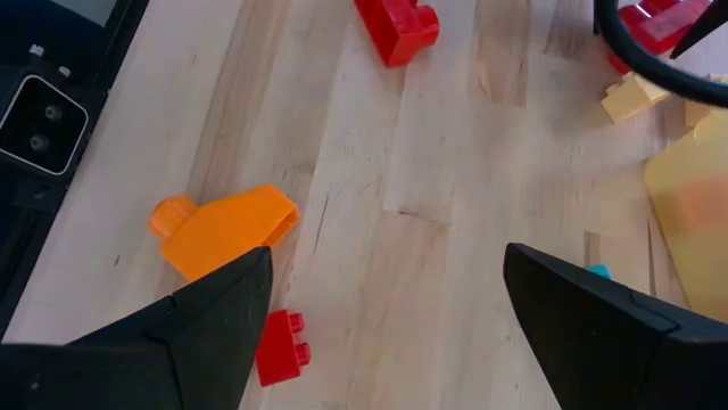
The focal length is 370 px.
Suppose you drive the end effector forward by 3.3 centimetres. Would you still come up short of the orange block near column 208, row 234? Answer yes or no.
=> Yes
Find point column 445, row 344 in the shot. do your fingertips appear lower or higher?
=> Higher
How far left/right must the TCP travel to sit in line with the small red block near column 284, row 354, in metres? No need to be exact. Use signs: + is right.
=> -0.05
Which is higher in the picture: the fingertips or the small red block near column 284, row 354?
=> The fingertips
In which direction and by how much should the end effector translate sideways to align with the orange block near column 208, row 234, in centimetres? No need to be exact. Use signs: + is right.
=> -9
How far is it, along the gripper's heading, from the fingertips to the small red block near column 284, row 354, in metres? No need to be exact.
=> 0.04
